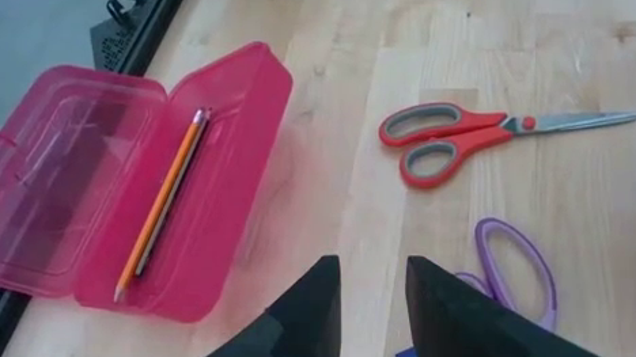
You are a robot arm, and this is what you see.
Camera-wise, the point at <26, 40> or the point at <98, 129>, which is closer?
The point at <98, 129>
How far is the point at <523, 151> from where the picture was taken?
333 mm
Estimate the camera's range to the point at <374, 235>.
327 mm
Length of the straight line joining the point at <49, 189> and the point at <26, 40>?
2166 mm
Work out how far the point at <593, 40> is from the camera's viewpoint.
371 mm
